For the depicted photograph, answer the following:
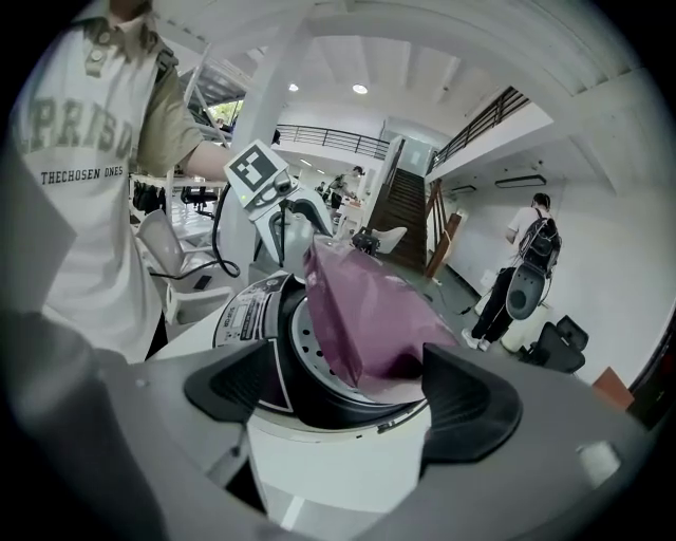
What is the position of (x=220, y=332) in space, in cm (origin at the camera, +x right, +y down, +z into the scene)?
(-14.4, 7.8, 15.1)

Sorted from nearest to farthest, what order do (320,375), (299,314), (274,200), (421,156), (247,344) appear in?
(247,344), (320,375), (299,314), (274,200), (421,156)

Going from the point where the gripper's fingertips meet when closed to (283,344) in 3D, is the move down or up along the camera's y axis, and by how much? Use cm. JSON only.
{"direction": "down", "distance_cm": 2.9}

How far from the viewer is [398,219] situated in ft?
12.263

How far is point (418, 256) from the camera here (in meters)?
3.225

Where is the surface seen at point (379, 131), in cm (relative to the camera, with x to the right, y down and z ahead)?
(136.7, -505.3, 481.4)

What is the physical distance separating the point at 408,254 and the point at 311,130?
5.886 metres

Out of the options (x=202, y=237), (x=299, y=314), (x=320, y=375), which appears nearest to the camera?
(x=320, y=375)

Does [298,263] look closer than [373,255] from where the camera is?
No

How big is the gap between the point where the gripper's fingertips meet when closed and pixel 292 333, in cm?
7.4

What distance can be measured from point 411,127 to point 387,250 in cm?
604.4

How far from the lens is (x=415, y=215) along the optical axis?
389.5 cm

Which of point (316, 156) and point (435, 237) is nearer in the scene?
point (435, 237)

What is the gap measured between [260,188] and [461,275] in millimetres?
4608

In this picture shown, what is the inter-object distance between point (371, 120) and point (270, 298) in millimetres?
7127

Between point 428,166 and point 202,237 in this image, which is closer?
point 202,237

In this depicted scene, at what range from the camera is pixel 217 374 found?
0.039 m

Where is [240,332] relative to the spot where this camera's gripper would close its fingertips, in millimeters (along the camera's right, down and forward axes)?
(-109, 22, 47)

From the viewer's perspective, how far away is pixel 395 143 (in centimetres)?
245.6

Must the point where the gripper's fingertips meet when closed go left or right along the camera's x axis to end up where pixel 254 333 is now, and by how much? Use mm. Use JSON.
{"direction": "left", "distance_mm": 91}

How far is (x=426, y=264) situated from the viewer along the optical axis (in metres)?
3.053

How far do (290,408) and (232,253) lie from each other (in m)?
1.578

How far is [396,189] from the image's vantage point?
4351 mm

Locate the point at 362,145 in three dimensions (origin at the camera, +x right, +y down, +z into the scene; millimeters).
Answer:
(752, -4648, 5205)

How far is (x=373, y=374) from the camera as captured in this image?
75mm

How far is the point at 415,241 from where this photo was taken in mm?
3443

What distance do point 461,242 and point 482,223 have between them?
0.880 metres
